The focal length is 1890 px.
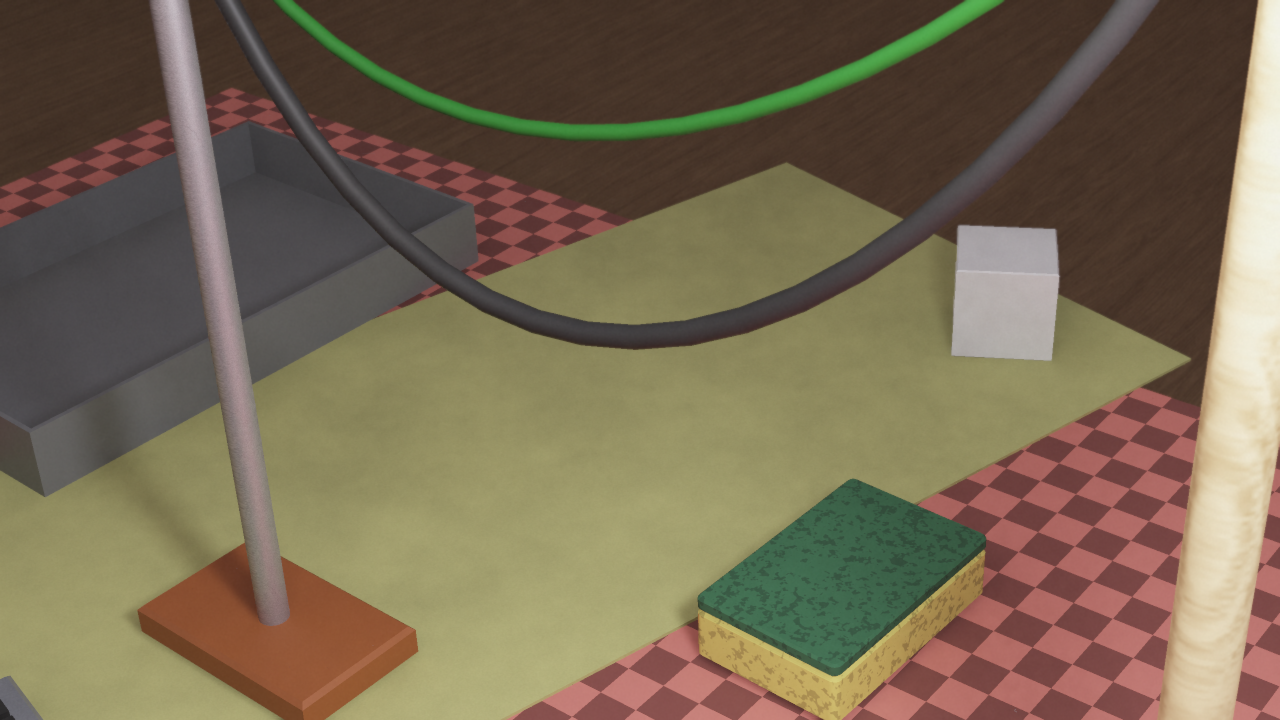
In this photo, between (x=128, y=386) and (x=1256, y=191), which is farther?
(x=128, y=386)

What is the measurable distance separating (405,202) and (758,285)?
0.20 metres

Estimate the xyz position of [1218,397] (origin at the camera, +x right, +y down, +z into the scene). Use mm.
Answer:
(126, 8, 411)

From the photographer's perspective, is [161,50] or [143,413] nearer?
[161,50]

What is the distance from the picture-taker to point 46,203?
3.659ft

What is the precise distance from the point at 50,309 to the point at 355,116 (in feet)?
6.38

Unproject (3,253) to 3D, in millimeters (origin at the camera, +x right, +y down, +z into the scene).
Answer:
(-341, -57, 1012)

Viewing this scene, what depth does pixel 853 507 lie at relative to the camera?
2.535 feet

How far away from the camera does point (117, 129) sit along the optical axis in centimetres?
289.3

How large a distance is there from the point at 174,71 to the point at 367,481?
0.28m

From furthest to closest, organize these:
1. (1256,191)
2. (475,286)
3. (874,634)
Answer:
1. (874,634)
2. (475,286)
3. (1256,191)

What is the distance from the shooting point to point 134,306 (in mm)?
995

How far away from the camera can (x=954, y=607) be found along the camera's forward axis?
75.0 cm

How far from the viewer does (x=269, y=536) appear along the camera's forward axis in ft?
2.37

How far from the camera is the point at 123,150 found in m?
1.18

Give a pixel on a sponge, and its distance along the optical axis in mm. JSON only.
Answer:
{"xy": [841, 598], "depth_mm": 722}

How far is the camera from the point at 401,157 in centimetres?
115.3

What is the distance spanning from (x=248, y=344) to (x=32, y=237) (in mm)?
184
